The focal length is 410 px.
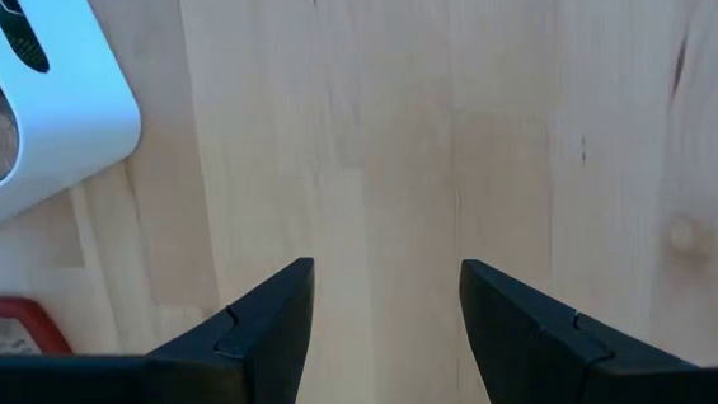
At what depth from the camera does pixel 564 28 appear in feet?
0.622

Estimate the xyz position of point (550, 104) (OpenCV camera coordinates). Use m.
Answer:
(0.091, -0.046, 0.197)

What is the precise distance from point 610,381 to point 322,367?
0.213m

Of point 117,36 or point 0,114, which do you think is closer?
point 0,114

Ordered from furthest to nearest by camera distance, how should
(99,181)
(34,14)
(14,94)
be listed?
(99,181)
(34,14)
(14,94)

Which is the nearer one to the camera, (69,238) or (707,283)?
(707,283)

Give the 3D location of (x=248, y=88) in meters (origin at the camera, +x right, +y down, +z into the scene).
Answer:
(-0.060, -0.061, 0.220)

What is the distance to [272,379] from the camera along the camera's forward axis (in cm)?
7.0

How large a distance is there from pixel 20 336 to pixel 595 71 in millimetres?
376

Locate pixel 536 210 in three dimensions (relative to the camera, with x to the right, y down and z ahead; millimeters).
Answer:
(89, 4, 207)

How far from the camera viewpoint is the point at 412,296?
0.227 metres

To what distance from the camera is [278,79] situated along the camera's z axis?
217mm

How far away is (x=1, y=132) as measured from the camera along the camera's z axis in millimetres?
178

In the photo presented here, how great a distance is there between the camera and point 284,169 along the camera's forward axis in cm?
22.6

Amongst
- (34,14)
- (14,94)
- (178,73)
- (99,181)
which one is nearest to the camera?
(14,94)

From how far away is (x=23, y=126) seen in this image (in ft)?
0.523

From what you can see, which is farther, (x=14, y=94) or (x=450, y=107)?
(x=450, y=107)

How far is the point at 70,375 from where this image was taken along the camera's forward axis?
3.4cm

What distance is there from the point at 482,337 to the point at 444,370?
0.157 m

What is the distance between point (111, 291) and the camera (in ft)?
0.858

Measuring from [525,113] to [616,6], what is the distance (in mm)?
58

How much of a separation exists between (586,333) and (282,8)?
0.661 feet

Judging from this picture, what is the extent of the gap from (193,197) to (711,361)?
0.285 meters
